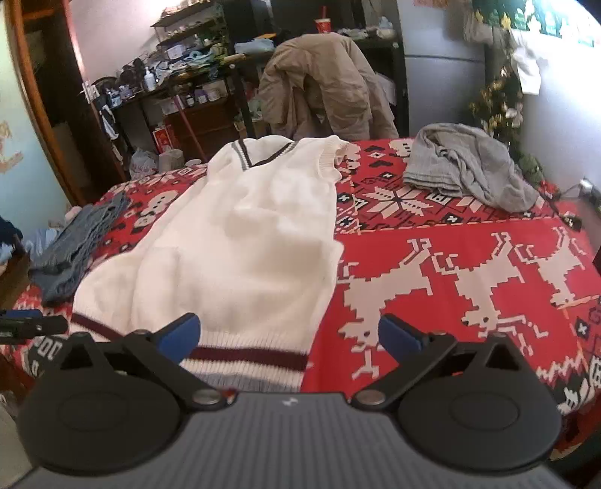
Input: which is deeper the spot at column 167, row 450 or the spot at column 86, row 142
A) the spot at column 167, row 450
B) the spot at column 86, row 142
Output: B
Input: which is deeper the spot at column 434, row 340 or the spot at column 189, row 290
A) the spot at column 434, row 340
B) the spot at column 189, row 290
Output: B
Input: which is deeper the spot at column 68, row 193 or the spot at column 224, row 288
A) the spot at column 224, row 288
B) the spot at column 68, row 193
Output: B
